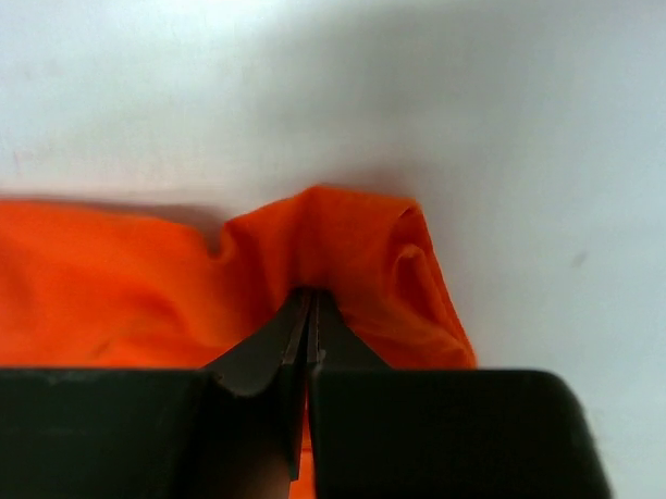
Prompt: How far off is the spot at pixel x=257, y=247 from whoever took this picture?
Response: 13.0 cm

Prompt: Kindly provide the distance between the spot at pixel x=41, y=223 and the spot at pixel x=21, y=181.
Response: 1.5 cm

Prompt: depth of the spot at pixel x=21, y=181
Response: 12.9 cm

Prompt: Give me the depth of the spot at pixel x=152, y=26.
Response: 10.6 cm

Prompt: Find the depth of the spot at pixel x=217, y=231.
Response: 13.6 cm

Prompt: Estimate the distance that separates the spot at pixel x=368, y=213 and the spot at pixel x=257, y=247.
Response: 3.5 cm

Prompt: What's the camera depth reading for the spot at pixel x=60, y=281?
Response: 13.3 cm

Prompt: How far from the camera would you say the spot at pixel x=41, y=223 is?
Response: 12.7 cm

